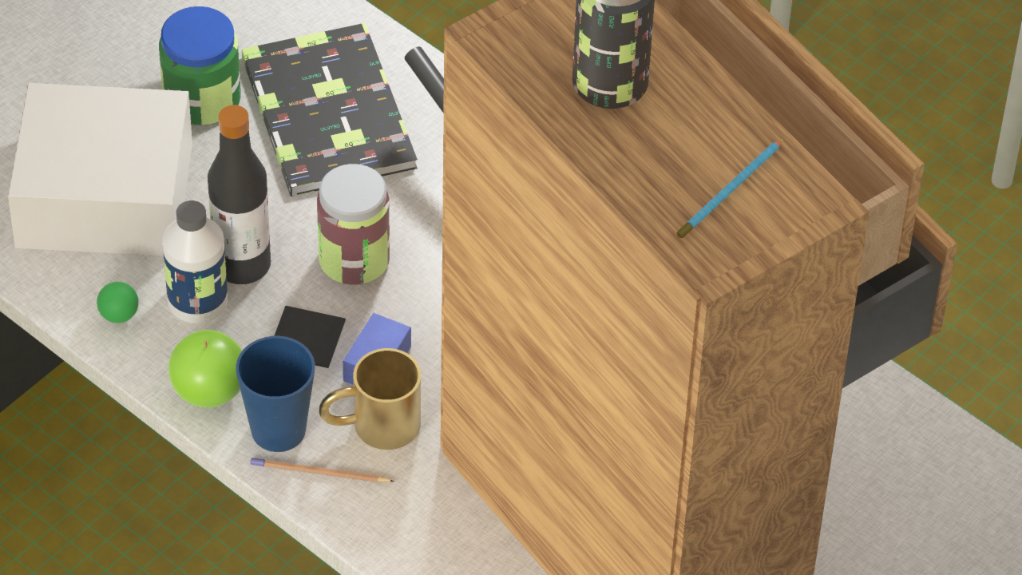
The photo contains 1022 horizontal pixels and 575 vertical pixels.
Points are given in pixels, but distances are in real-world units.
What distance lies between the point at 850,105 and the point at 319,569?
1.500 metres

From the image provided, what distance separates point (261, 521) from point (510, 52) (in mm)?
1469

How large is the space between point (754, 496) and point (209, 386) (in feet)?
2.070

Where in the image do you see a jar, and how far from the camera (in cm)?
(353, 224), 372.0 cm

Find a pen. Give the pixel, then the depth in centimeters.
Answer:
(728,189), 307.2 centimeters

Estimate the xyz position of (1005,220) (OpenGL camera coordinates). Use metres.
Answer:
(0.655, 0.089, -4.847)

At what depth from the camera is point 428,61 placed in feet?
12.572

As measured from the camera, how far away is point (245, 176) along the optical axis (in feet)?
12.065

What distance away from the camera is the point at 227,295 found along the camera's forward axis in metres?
3.775

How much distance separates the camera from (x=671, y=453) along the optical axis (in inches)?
125.82

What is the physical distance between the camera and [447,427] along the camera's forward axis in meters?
3.623

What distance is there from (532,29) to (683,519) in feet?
1.491

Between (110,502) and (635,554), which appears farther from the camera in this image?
(110,502)

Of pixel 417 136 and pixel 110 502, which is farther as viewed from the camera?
pixel 110 502

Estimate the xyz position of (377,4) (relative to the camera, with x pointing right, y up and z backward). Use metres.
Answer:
(-0.185, 0.392, -5.064)

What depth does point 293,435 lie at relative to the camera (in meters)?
3.646

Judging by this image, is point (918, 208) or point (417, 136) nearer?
point (918, 208)

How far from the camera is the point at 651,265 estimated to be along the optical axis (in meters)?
3.051

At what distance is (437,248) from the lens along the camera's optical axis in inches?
150.84
